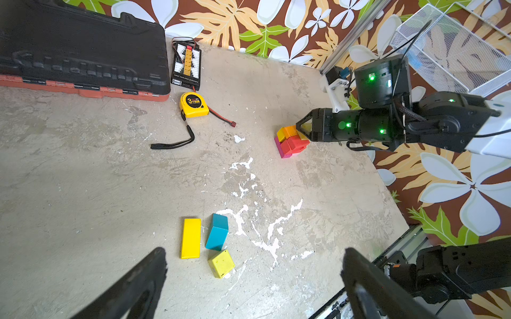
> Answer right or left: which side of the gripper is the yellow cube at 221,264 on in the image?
left
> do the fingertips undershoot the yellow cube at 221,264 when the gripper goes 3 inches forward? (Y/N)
Y
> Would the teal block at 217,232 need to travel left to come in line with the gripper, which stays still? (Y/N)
N
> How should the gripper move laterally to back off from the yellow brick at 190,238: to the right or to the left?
right
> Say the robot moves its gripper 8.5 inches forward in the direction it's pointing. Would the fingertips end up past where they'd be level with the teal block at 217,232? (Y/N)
Y
